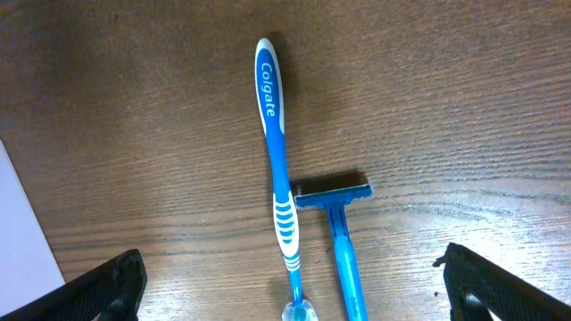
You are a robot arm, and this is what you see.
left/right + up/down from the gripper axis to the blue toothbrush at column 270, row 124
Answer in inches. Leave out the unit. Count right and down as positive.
[-0.3, -1.0]

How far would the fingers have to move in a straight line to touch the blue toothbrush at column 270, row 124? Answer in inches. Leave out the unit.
3.0

